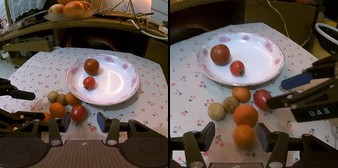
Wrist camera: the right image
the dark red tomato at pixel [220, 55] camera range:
258 mm
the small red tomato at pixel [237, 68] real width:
28 mm
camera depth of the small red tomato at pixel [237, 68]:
244 mm
